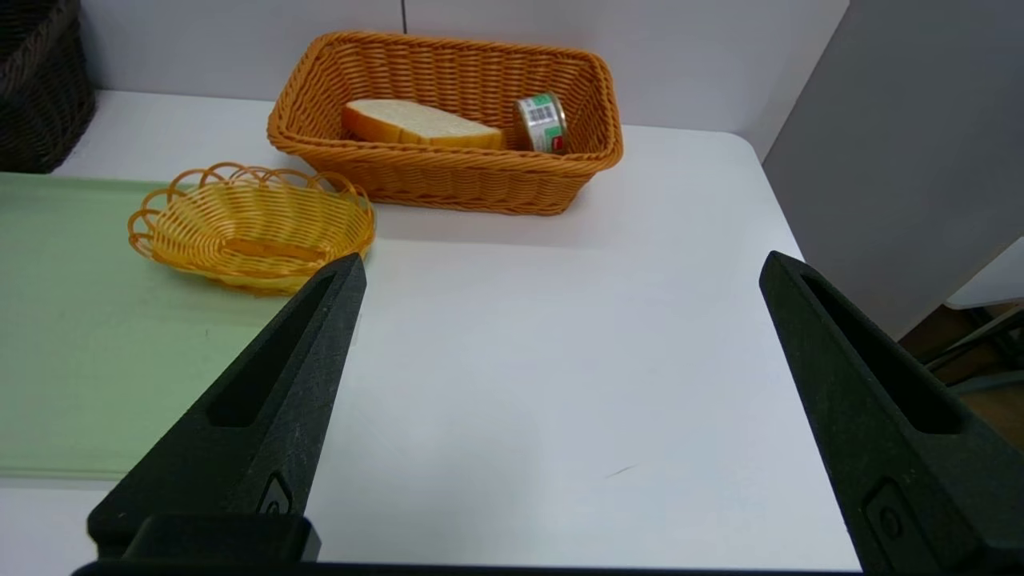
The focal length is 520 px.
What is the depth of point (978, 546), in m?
0.06
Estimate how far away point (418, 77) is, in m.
0.54
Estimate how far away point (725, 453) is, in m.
0.36
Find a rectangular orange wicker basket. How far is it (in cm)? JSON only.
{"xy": [464, 77], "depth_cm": 53.9}
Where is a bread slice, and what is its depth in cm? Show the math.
Pixel: (382, 121)
Opposite edges: (343, 117), (490, 127)
Apparent size = √((490 − 343)² + (127 − 117)²) = 147 px
Real size ≈ 13.8 cm
Depth = focal length × real size / apparent size = 520 × 13.8 / 147 = 48.8 cm
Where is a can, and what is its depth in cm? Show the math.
Pixel: (542, 129)
Opposite edges: (516, 126), (565, 122)
Apparent size = √((565 − 516)² + (126 − 122)²) = 49 px
Real size ≈ 4.6 cm
Depth = focal length × real size / apparent size = 520 × 4.6 / 49 = 48.8 cm
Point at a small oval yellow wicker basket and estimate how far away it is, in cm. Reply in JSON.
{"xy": [250, 229], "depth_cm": 43.6}
